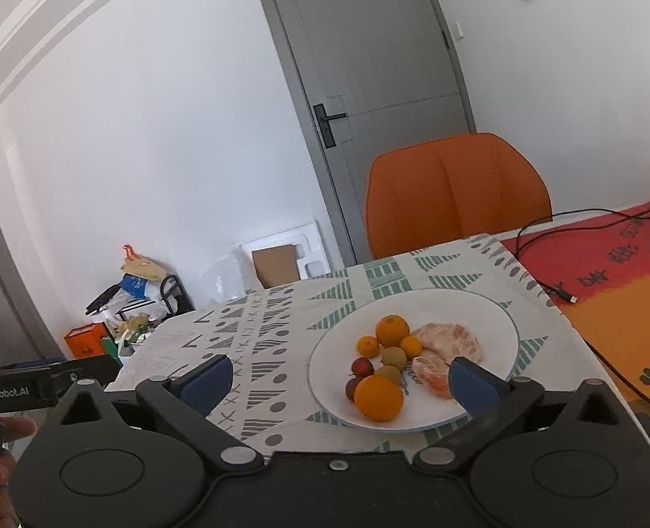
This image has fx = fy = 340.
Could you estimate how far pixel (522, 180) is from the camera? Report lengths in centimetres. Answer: About 70.7cm.
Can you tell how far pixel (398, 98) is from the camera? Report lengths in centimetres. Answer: About 154.5cm.
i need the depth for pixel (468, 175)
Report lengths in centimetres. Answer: About 78.1cm.
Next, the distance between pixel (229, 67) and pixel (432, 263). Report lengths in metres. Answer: About 1.575m.
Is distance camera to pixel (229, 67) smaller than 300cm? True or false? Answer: True.
